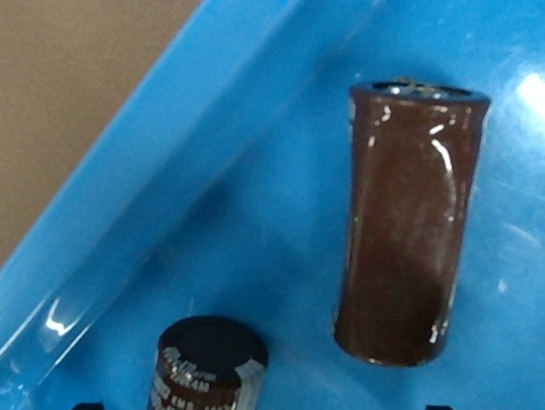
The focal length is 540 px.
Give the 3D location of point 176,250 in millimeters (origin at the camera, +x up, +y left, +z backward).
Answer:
(-13, 26, -151)

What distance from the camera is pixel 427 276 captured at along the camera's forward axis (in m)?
0.113

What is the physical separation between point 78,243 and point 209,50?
52mm

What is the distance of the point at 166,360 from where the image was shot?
135 millimetres

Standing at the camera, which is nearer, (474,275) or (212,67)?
(212,67)

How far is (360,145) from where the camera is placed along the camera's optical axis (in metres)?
0.108

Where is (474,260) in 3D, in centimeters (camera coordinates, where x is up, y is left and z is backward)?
(-1.5, -5.3, -13.9)

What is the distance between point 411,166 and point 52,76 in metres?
0.096

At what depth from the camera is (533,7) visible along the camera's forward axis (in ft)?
0.388

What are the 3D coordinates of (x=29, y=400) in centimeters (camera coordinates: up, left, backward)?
(-6.2, 7.7, -17.2)

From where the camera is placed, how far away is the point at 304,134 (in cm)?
13.4

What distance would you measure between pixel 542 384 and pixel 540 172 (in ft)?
0.208

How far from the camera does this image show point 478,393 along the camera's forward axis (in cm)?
15.2

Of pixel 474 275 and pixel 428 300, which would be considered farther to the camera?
pixel 474 275

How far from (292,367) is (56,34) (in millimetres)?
111

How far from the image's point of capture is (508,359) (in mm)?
147

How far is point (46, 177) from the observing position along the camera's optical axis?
15.3 cm

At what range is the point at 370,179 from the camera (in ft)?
0.356

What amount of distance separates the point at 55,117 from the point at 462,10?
4.15 inches

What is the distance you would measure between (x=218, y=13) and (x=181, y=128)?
0.023 m
